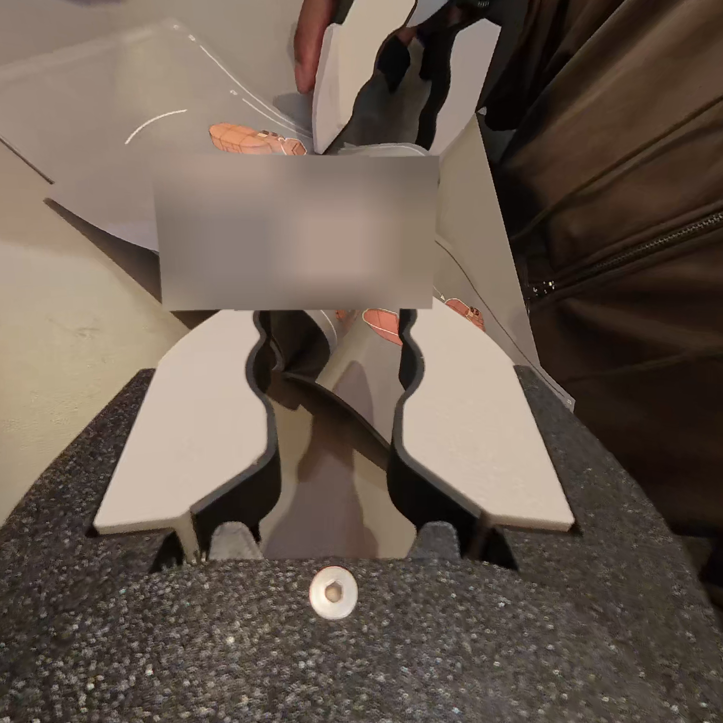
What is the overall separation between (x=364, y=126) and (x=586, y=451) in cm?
26.5

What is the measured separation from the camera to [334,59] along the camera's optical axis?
17.3 cm

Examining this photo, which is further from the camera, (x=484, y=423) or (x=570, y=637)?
(x=484, y=423)

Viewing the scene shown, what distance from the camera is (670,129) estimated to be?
10.14 inches

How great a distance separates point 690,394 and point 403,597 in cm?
27.9

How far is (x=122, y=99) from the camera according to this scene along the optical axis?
0.176 metres

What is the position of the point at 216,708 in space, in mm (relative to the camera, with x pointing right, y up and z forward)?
(-15, -35, 44)

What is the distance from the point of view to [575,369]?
1.033 ft

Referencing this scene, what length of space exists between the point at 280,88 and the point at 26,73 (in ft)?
0.442

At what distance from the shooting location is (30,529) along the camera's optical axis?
6.0 cm

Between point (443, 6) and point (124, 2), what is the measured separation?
0.175 meters

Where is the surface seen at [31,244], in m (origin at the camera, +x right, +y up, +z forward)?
(-0.130, 0.046, 0.143)

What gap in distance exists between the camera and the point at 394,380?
0.193m

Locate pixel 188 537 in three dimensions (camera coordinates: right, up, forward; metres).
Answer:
(-0.028, -0.027, 0.064)

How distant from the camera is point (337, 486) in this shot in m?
0.186

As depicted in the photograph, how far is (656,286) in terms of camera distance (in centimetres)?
27.1

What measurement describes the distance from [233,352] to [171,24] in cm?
23.4

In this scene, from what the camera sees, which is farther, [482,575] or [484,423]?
[484,423]

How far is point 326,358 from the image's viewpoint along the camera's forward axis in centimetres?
18.0

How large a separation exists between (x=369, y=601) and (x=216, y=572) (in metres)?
0.020
